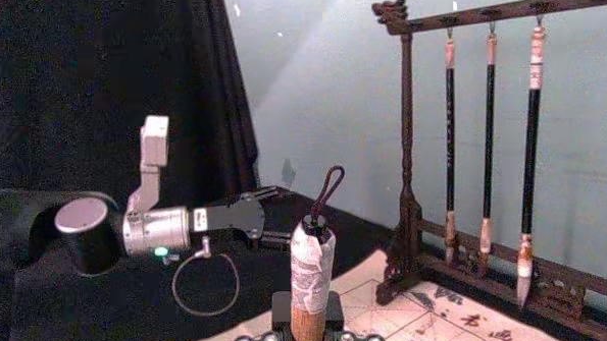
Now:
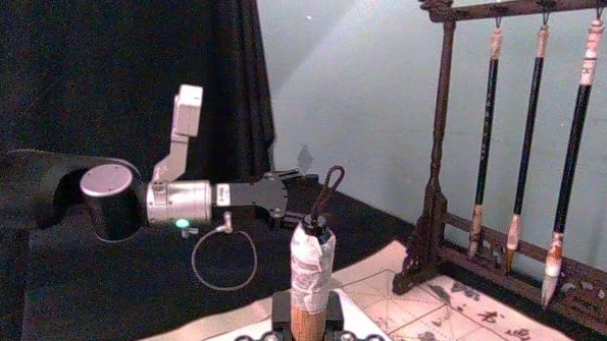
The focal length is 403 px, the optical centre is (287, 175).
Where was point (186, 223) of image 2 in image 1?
[164, 251]
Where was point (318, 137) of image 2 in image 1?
[299, 152]
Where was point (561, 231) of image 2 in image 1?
[529, 232]
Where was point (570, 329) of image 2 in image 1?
[549, 327]
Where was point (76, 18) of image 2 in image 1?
[48, 52]
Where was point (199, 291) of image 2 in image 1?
[181, 319]
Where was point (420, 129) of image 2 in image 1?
[394, 138]
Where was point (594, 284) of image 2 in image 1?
[565, 282]
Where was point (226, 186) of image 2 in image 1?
[203, 211]
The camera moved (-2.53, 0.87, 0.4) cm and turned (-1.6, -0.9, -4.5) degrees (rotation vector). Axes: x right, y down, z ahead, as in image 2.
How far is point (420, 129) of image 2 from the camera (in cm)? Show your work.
Match in image 1: (394, 138)
Lens distortion: small
With the camera's turn undone = (394, 138) rotated by (1.6, 0.9, 4.5) degrees = (404, 135)
Disparity in x = 404 - 420 = -16 px
Pixels from centre = 404 - 287 = 117 px
Depth = (focal length * move right - pixels from centre * move ahead) / disparity = (403 * (-2.53) - 117 * 0.4) / (-16) = (-1019.59 - 46.8) / (-16) = -1066.39 / (-16) = 66.6 cm
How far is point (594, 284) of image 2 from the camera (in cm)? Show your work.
Match in image 1: (565, 282)
Lens distortion: small
With the camera's turn undone = (565, 282) rotated by (1.6, 0.9, 4.5) degrees = (563, 293)
Disparity in x = 563 - 594 = -31 px
Pixels from centre = 563 - 287 = 276 px
Depth = (focal length * move right - pixels from centre * move ahead) / disparity = (403 * (-2.53) - 276 * 0.4) / (-31) = (-1019.59 - 110.4) / (-31) = -1129.99 / (-31) = 36.5 cm
